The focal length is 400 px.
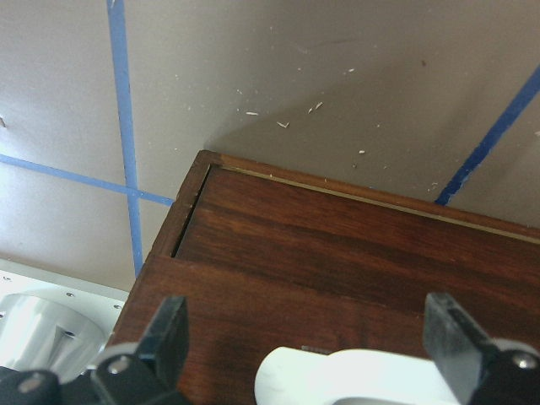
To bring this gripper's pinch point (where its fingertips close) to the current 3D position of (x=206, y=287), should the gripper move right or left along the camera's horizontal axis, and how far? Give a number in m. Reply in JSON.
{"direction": "left", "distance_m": 0.049}

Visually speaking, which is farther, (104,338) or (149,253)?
(104,338)

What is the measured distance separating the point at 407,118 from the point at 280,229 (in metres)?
0.105

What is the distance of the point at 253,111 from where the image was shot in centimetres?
26.1

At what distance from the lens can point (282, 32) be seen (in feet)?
0.722

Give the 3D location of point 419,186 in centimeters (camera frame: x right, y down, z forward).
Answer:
(10.3, -1.1, 28.4)

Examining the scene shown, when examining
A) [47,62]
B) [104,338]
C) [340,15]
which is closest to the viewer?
[340,15]

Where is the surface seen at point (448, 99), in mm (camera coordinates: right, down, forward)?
(102, -60, 233)

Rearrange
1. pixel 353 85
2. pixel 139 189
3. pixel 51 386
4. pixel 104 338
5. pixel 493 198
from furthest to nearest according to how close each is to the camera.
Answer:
1. pixel 104 338
2. pixel 139 189
3. pixel 493 198
4. pixel 353 85
5. pixel 51 386

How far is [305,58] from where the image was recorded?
229mm

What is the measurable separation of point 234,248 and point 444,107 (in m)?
0.151

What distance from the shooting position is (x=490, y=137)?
0.246 meters

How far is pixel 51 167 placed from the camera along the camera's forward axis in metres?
0.335

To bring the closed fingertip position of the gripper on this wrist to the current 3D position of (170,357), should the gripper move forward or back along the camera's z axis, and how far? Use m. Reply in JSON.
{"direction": "back", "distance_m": 0.037}

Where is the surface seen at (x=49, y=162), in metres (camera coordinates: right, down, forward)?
(-0.191, -0.033, 0.331)

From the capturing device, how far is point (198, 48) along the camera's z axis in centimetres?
23.5

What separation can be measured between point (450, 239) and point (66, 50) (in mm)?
283

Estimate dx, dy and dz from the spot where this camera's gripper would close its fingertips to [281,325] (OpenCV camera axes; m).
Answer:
(-0.009, 0.025, 0.042)

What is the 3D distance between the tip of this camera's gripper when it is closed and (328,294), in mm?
64

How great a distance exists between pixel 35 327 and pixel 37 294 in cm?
4.1

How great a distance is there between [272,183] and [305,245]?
0.182 feet

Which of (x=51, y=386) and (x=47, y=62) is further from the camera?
(x=47, y=62)

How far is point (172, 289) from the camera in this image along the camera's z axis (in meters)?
0.207

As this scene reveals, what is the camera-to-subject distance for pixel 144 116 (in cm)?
27.9

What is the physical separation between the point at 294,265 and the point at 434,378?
93 millimetres

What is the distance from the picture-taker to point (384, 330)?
0.204 m
